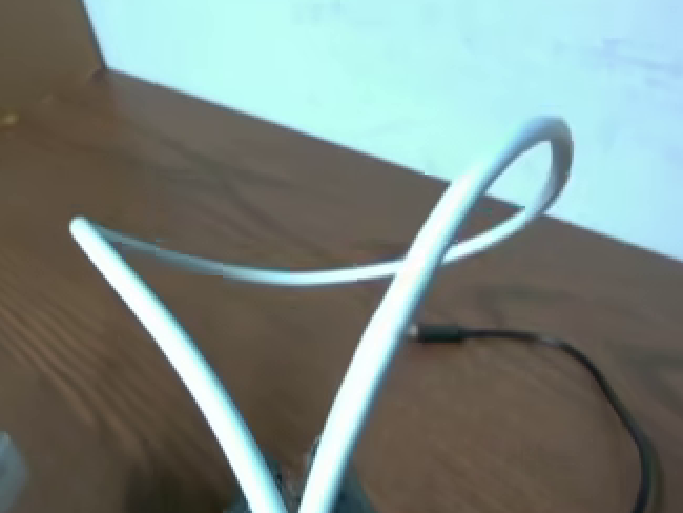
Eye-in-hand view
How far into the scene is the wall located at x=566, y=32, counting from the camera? 46.8cm
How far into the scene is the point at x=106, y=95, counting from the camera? 87.0cm
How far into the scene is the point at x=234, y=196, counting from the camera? 65.8cm
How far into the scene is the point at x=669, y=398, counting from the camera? 43.3cm
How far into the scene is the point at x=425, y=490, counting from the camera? 40.3cm
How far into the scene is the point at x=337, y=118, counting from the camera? 68.1cm
